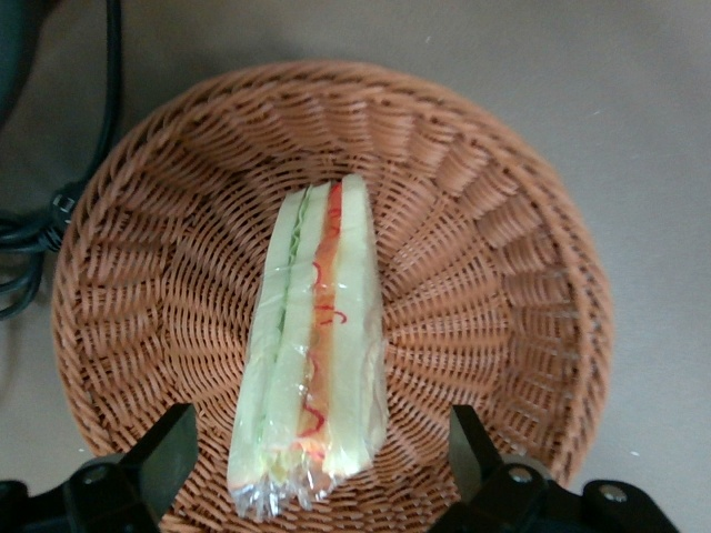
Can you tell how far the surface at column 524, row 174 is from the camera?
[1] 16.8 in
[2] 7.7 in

[2] 7.7 in

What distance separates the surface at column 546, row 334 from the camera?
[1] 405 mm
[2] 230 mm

[2] 230 mm

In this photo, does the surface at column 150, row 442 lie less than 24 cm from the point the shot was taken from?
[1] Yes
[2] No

[1] Yes

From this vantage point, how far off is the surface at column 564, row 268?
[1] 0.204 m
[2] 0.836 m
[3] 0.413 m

[1] 0.204 m

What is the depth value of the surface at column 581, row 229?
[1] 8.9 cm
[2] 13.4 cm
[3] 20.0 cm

[3] 20.0 cm

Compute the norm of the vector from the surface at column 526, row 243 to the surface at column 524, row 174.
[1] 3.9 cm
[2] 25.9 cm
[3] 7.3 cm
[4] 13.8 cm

[1] 3.9 cm

